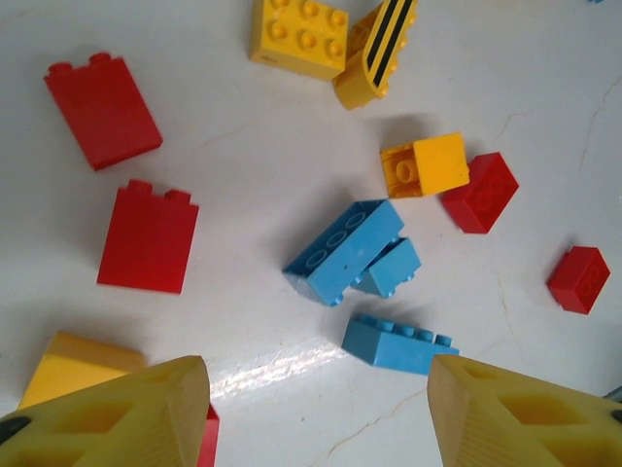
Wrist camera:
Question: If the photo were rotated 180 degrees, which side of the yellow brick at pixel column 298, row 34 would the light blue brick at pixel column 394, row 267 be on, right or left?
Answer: left

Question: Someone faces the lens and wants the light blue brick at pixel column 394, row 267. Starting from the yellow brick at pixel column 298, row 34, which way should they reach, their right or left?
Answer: left

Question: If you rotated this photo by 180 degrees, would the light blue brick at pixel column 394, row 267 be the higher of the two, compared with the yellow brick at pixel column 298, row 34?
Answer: yes

